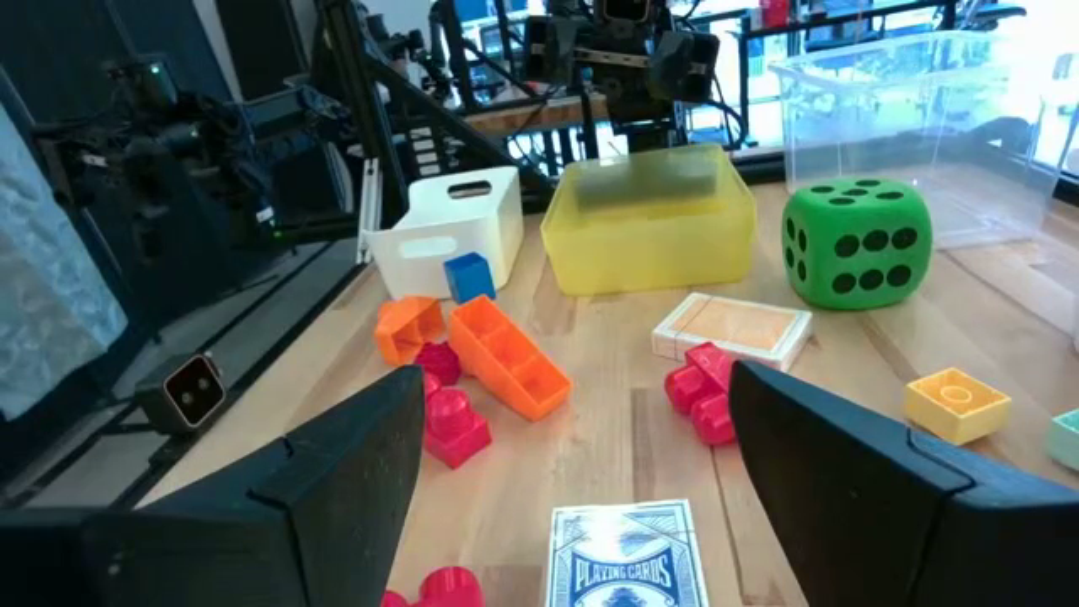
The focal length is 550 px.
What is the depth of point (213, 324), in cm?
288.1
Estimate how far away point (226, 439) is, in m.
0.401
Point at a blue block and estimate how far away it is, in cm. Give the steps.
Pixel: (469, 279)
Endpoints: (448, 284), (489, 274)
Size in pixels = sqrt((489 - 448)^2 + (284 - 274)^2) = 42 px
Actual size: about 3.6 cm
Depth = focal length * actual size / size in pixels = 550 * 3.6 / 42 = 47.1 cm
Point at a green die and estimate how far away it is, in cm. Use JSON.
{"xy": [855, 220], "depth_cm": 37.5}
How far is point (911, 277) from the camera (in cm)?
38.8
